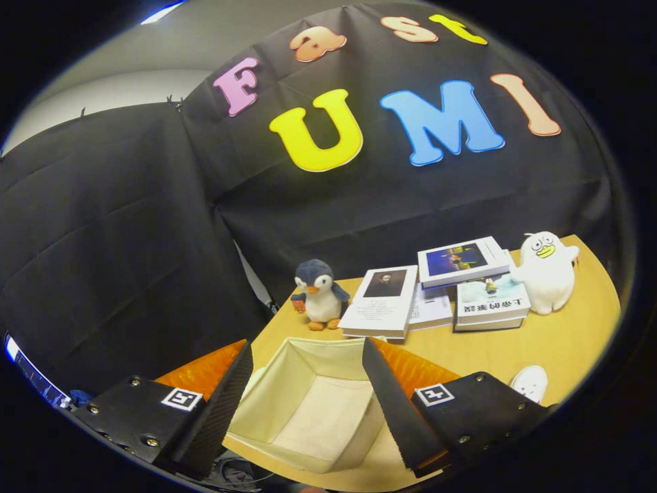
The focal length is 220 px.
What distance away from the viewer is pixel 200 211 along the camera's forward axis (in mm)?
929

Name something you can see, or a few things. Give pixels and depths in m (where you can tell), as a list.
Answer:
- white duck plush [546, 271]
- cream fabric storage box [310, 405]: 0.360 m
- wooden table [554, 343]

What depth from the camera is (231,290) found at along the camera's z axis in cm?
101.8

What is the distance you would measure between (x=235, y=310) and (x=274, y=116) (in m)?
1.048

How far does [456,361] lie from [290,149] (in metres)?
0.940

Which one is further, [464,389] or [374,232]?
[374,232]

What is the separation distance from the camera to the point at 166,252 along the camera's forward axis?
75.8cm

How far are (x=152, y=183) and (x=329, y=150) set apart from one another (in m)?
0.749

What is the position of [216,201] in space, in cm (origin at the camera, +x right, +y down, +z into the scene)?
(-56.4, -27.0, 102.5)

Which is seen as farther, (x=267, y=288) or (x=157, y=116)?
(x=267, y=288)

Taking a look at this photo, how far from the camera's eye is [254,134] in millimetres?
819

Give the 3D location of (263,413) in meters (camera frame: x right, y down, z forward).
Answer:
(-0.103, 0.335, 0.274)

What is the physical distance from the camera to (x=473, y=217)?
2.215 ft

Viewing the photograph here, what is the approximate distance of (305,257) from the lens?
1.023m

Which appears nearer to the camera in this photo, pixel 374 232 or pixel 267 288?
pixel 374 232

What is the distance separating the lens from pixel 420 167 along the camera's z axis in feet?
2.234

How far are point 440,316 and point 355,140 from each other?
68.5cm

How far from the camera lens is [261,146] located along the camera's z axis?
836 millimetres
